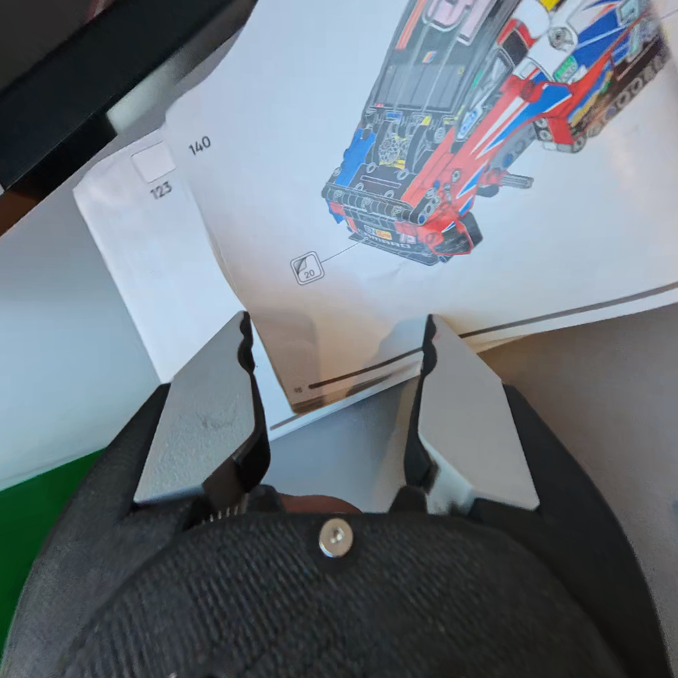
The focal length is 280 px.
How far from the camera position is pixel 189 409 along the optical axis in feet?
0.260

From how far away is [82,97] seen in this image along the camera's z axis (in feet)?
0.586

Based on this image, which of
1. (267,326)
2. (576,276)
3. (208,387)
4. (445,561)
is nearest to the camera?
(445,561)

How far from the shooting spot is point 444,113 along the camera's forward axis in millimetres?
115

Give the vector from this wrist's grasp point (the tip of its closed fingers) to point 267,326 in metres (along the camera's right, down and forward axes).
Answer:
(-0.042, 0.008, 0.016)

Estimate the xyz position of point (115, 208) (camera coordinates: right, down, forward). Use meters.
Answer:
(-0.140, -0.082, 0.178)

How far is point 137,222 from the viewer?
0.579 ft

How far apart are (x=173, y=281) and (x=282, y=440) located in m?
0.121

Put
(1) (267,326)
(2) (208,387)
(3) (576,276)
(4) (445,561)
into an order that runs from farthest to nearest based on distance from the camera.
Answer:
(1) (267,326) → (3) (576,276) → (2) (208,387) → (4) (445,561)

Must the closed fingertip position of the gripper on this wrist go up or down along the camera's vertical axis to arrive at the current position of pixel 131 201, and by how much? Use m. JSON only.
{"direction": "up", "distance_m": 0.070}

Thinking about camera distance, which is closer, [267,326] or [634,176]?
[634,176]

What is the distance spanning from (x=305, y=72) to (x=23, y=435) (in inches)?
11.57

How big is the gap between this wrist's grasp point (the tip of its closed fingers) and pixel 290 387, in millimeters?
56

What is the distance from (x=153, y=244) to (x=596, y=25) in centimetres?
22.6

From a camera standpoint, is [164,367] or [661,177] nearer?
[661,177]

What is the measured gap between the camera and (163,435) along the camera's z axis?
0.072 m

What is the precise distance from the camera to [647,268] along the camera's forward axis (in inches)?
4.16

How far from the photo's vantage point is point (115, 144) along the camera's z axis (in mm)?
176

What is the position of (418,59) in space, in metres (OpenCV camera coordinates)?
(0.032, -0.111, 0.113)

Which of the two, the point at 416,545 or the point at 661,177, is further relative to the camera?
the point at 661,177

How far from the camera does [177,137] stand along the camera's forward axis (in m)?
0.170

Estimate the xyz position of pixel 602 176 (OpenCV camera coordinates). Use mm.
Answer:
(95, -58, 102)

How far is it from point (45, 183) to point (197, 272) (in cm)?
12.8

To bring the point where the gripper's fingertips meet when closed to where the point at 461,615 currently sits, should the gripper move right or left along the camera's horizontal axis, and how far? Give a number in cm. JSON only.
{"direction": "right", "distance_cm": 1.8}

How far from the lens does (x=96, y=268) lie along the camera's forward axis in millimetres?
187

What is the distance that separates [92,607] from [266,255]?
15.1 cm

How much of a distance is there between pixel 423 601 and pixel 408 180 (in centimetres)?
13.8
